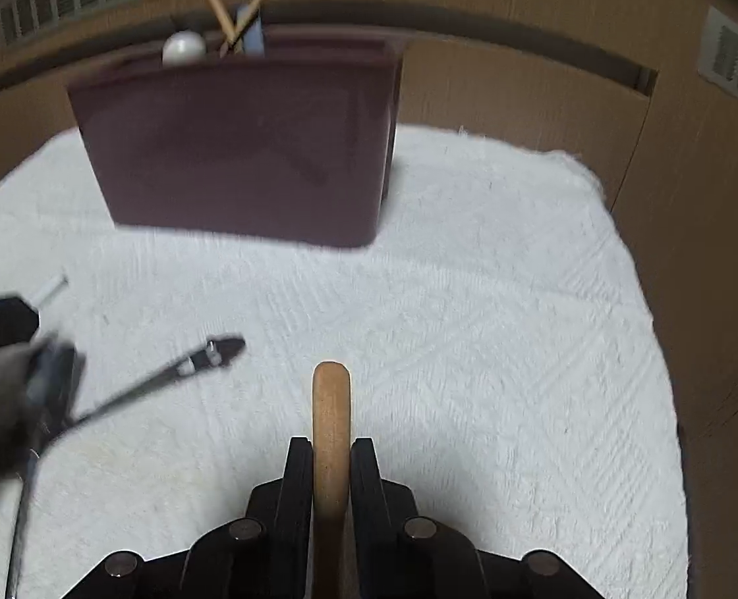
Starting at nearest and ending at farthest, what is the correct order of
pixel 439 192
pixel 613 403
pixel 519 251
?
1. pixel 613 403
2. pixel 519 251
3. pixel 439 192

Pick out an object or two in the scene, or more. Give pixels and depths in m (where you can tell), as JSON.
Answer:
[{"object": "smiley-face handle", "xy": [201, 358], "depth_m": 0.163}, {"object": "dark purple bin", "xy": [240, 151], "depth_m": 0.183}, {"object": "thin metal utensil", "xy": [16, 559], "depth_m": 0.086}, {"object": "wooden spoon", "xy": [331, 401]}]

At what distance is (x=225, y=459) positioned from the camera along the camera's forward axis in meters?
0.133

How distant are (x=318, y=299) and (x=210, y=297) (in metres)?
0.054

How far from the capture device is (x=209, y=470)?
5.07 inches

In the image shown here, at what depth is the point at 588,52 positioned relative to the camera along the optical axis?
28.0cm

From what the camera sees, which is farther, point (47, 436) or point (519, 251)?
point (519, 251)

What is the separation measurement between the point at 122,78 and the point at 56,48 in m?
0.345

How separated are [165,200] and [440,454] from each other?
0.649ft

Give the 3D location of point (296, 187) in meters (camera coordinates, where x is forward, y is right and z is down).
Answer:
(0.195, -0.035, -0.056)

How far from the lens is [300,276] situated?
0.203 metres

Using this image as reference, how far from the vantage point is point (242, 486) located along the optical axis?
126 millimetres

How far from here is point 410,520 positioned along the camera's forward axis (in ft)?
0.246

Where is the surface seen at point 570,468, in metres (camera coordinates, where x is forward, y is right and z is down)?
(0.137, 0.082, 0.064)

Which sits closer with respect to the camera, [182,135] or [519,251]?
[182,135]

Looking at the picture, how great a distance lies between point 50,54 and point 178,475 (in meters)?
0.522

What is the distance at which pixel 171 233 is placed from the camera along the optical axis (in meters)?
0.225

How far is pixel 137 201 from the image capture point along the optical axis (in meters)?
0.214
